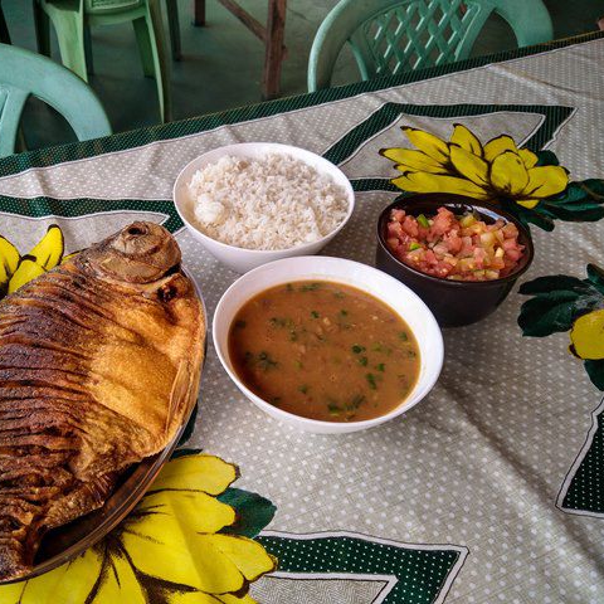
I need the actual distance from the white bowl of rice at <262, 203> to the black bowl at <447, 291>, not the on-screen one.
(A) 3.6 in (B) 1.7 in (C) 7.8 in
(C)

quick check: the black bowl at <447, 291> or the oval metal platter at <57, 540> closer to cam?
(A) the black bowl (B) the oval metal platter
(B)

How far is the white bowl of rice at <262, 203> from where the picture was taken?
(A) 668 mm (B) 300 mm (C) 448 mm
(A)

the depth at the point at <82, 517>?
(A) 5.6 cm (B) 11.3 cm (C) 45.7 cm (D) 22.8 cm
(C)

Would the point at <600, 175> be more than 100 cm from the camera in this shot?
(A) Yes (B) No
(B)

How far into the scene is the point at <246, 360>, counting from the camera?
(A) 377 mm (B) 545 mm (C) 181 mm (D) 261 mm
(B)

